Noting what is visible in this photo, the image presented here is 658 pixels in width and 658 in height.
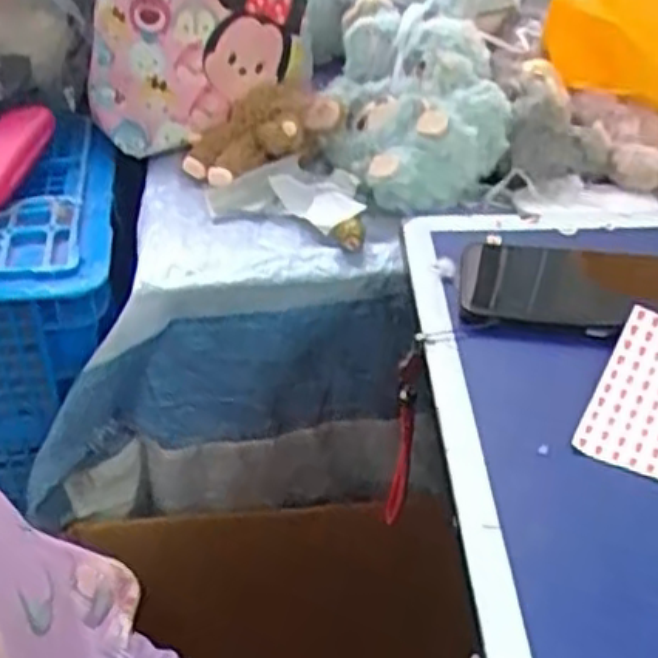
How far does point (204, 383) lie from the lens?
0.709 meters

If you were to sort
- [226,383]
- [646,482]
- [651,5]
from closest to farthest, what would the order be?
[646,482], [226,383], [651,5]

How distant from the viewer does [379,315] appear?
68.3 centimetres

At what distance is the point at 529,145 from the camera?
2.408 feet

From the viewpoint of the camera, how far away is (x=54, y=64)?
32.91 inches

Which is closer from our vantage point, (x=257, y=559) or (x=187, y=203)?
(x=187, y=203)

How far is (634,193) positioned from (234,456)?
1.228 feet

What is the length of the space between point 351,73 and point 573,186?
23.1 centimetres

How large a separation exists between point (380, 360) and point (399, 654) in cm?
25.8

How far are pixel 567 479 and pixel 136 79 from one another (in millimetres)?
479

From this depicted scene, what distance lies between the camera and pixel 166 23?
2.370 ft

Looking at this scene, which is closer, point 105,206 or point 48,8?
point 105,206

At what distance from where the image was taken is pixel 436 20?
2.560 ft

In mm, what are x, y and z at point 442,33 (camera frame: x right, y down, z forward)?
(90, -237, 758)

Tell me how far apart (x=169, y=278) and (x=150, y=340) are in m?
0.053

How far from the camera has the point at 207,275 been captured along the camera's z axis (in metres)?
0.663

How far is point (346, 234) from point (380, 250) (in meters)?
0.028

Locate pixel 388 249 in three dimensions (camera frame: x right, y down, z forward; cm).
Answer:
(4.3, -5.8, 68.1)

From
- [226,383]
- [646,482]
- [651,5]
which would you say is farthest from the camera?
[651,5]

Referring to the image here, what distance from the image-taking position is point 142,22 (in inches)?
28.72

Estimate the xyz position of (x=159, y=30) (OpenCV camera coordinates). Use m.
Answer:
(-0.134, -0.235, 0.727)

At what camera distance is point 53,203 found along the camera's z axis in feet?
2.385

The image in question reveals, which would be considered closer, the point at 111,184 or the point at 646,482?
the point at 646,482
